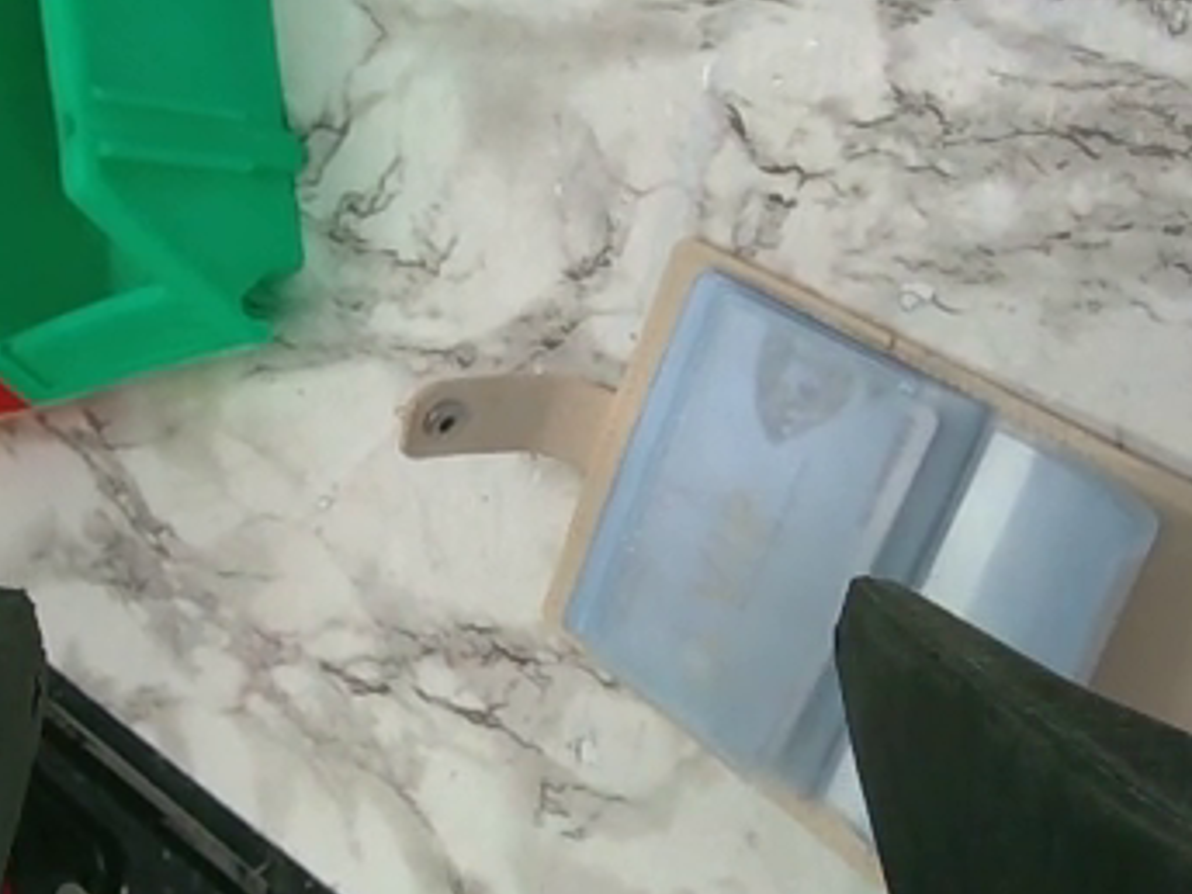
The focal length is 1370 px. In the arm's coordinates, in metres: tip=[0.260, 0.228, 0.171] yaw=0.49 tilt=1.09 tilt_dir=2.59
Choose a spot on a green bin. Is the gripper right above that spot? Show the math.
Green bin: pixel (84, 150)
Spot straight below the gripper: (1007, 531)
Gap right in the picture ~ -0.204 m
Gap up in the picture ~ 0.093 m
Picture right, in the arm's axes = (cos(yaw), sin(yaw)) = (cos(0.49), sin(0.49)) = (0.882, 0.471)
Picture up, in the arm's axes = (-sin(yaw), cos(yaw)) = (-0.471, 0.882)
Move = gap right * picture right + gap up * picture up = -0.204 * (0.882, 0.471) + 0.093 * (-0.471, 0.882) = (-0.224, -0.014) m
New position = tip + move = (0.260, 0.228) + (-0.224, -0.014) = (0.036, 0.214) m
Distance to move = sqrt((-0.224)**2 + (-0.014)**2) = 0.224 m
Lined up (within 0.02 m)? 0.224 >= 0.02, so no
